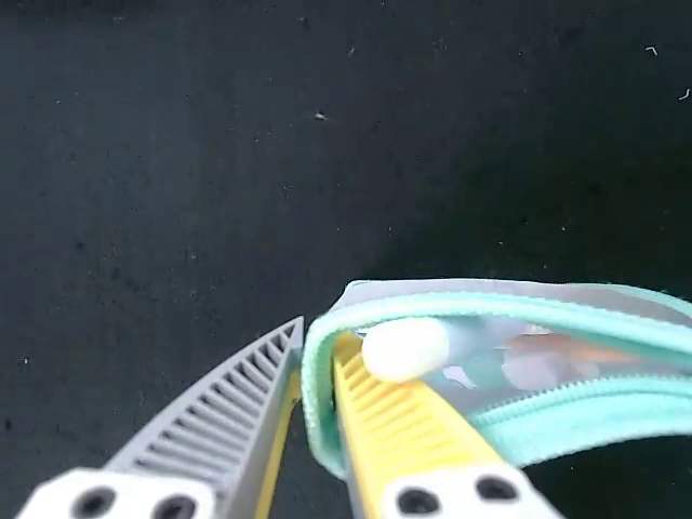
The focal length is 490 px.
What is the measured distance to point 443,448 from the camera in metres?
0.08

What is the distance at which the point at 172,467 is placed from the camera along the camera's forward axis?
0.08 metres

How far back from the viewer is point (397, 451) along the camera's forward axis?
3.25 inches

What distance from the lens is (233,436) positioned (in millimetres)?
86

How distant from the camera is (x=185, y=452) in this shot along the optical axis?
8.2 centimetres
